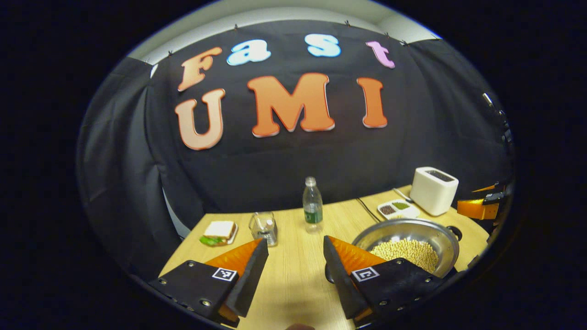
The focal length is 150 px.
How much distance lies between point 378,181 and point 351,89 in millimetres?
536

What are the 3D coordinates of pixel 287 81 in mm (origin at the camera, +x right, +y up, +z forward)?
(-24, 387, 494)

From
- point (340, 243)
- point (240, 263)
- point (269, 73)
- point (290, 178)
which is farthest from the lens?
point (290, 178)

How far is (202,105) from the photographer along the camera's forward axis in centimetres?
50.6

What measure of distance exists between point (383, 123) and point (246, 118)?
61.8cm

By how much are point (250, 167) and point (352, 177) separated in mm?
486

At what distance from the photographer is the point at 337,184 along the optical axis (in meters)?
0.675

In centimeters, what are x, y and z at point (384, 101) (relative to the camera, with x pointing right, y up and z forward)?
(43.0, 34.8, 51.7)

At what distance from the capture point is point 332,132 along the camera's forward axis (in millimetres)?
577

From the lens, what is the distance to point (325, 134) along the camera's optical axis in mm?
580

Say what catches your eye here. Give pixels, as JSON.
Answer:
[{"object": "pot", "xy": [426, 233]}]

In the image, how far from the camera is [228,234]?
39.9cm

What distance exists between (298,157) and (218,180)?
409mm

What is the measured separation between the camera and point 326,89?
0.510 meters

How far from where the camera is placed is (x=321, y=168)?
2.104 feet

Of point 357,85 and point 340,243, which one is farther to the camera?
point 357,85

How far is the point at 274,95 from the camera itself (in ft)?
1.672

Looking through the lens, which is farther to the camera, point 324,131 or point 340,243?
point 324,131
